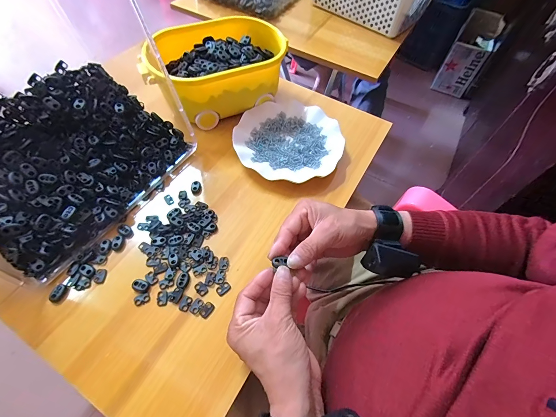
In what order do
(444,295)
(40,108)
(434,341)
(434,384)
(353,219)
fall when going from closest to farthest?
1. (434,384)
2. (434,341)
3. (444,295)
4. (353,219)
5. (40,108)

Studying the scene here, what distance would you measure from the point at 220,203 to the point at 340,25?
2.133 ft

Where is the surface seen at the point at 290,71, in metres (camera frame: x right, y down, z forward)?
(0.066, -0.710, 1.464)

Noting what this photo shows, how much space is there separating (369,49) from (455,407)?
2.431 feet

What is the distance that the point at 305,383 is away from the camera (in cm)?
25.0

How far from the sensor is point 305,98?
1.990ft

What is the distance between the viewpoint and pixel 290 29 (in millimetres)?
726

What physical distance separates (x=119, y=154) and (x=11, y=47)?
105.7 centimetres

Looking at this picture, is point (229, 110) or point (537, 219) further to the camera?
point (229, 110)

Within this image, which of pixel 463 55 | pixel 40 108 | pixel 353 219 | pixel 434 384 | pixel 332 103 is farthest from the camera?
pixel 463 55

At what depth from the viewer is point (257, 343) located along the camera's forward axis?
0.27m

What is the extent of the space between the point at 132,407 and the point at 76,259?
193mm

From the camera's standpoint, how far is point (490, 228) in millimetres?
351

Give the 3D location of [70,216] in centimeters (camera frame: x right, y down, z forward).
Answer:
(-26.9, 1.0, 36.5)

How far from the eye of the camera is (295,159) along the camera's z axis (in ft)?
1.55

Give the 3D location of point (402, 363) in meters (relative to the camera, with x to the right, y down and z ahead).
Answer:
(0.109, 0.136, 0.247)

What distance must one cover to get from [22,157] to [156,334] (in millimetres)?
286

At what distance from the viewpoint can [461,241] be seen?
13.81 inches

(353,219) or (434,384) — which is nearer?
(434,384)

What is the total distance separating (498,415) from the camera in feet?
0.61

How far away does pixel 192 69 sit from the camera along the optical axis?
1.576 ft

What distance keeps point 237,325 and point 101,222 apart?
9.47 inches

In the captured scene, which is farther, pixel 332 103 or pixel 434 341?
pixel 332 103
